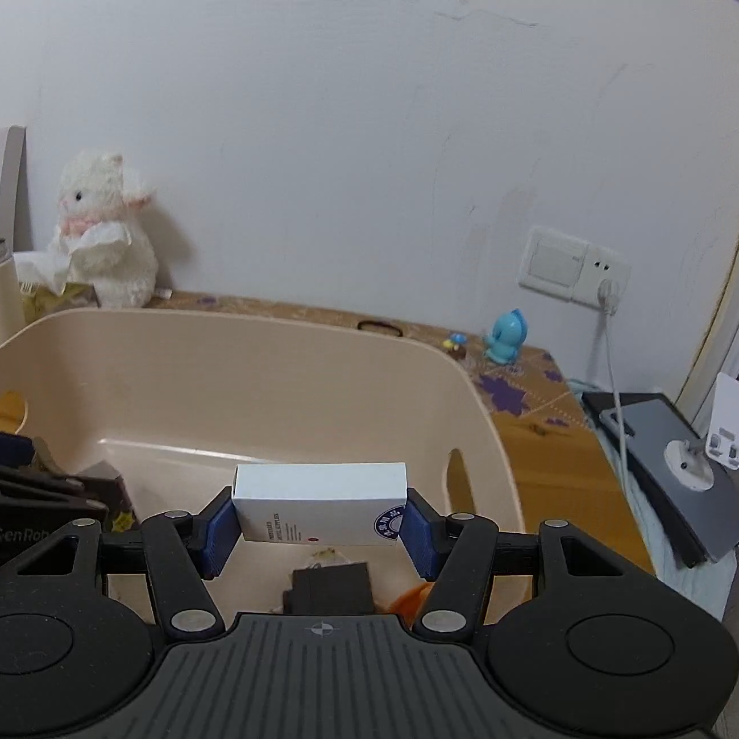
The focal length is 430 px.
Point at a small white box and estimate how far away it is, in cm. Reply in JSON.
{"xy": [284, 503], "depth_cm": 12.2}
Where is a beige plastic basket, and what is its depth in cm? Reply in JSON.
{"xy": [167, 396], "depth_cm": 29.9}
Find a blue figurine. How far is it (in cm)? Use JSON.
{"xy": [509, 335], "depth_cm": 48.4}
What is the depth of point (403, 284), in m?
0.551
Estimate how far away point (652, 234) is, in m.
0.439
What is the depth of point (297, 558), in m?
0.258
